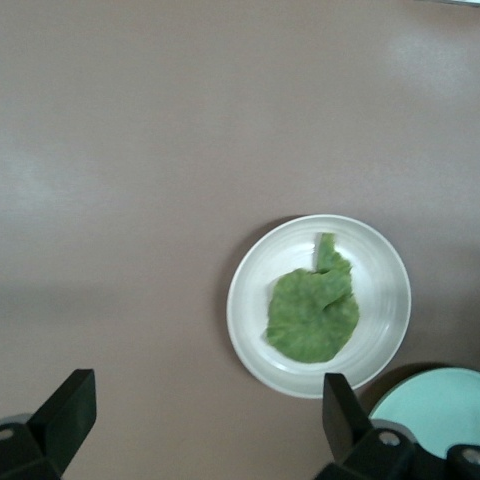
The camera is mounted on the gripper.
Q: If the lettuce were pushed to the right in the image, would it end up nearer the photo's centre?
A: No.
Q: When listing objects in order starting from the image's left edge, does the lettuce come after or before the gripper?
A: After.
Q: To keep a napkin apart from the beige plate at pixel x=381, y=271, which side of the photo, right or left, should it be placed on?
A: Left.
